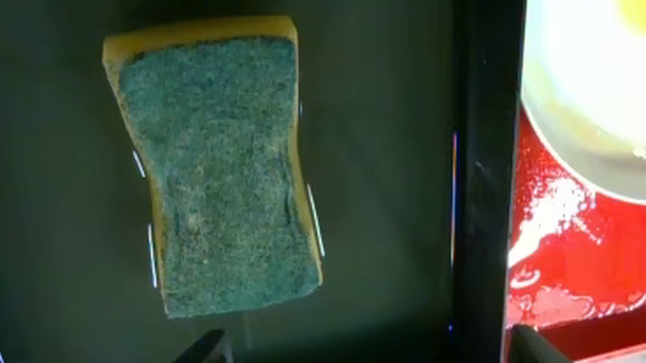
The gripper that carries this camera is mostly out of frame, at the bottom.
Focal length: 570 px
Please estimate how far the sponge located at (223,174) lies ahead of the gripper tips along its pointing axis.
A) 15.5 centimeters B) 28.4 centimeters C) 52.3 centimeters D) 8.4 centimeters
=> D
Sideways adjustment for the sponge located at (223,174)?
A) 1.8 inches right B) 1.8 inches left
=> B
